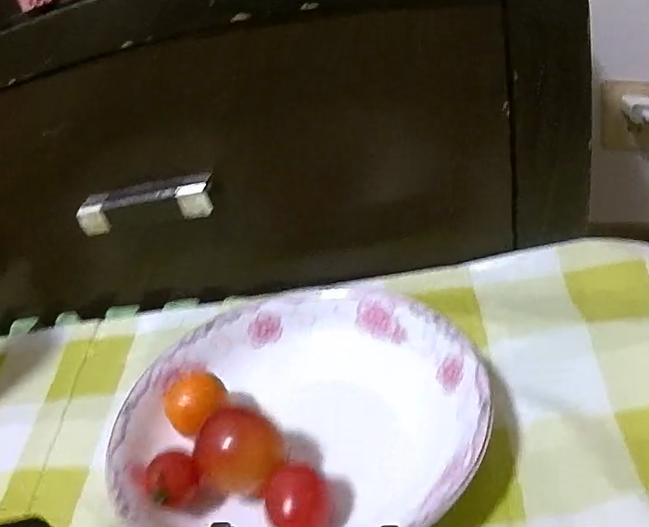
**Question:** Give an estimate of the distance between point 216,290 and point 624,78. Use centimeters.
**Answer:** 58.5 centimeters

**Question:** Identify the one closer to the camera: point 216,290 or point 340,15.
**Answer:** point 340,15

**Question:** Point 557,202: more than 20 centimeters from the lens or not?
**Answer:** yes

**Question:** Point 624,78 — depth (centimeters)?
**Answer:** 68.9 centimeters

